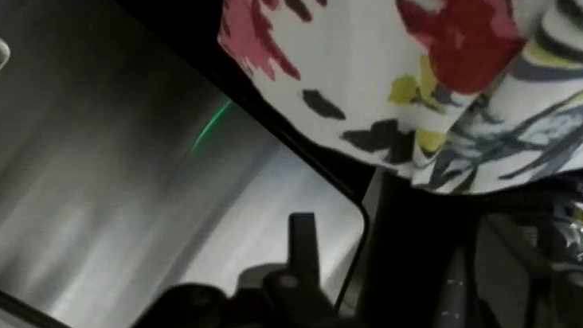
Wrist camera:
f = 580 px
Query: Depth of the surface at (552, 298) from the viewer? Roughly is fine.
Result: approx. 12 cm
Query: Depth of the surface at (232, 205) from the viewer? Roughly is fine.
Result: approx. 34 cm
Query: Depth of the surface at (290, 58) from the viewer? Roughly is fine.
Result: approx. 23 cm
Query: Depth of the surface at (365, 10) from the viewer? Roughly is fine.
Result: approx. 20 cm
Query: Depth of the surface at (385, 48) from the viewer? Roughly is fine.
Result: approx. 20 cm
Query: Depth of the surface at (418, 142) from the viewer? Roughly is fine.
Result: approx. 22 cm
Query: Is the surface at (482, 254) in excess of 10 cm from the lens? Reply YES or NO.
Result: YES
